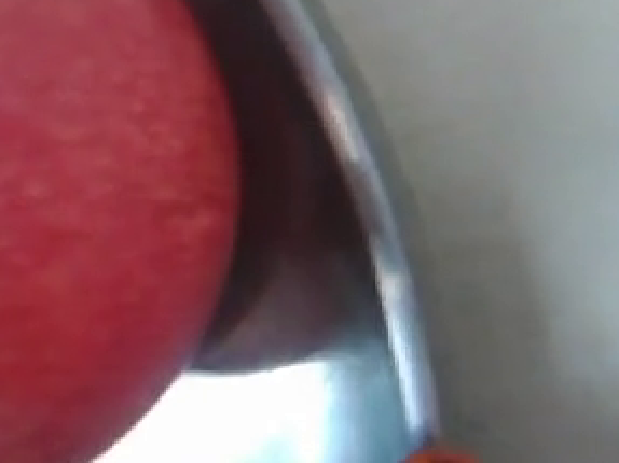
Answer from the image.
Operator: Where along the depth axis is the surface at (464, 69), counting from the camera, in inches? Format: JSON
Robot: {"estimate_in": 5.3}
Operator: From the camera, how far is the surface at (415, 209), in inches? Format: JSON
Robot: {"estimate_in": 5.4}
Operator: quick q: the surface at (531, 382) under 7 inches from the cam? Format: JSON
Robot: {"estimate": true}
